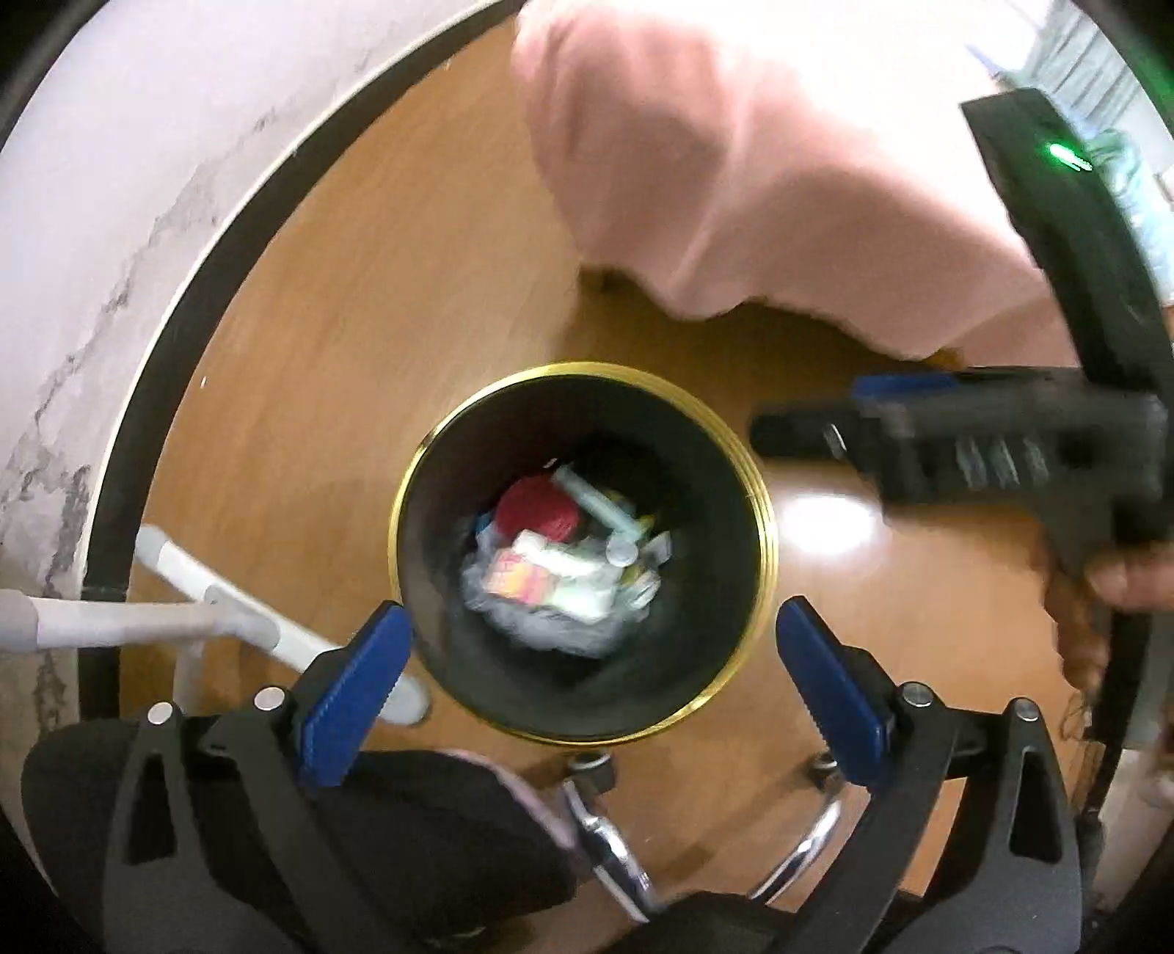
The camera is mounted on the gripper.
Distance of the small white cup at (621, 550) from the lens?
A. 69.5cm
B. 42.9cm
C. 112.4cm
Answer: B
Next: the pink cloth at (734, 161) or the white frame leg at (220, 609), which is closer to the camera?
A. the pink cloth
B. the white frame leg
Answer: A
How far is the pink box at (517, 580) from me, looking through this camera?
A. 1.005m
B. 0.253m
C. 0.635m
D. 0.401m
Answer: D
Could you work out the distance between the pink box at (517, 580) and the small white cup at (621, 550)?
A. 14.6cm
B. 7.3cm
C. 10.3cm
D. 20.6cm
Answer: C
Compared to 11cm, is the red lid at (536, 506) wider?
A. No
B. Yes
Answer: A
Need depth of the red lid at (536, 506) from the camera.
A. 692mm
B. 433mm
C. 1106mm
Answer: B
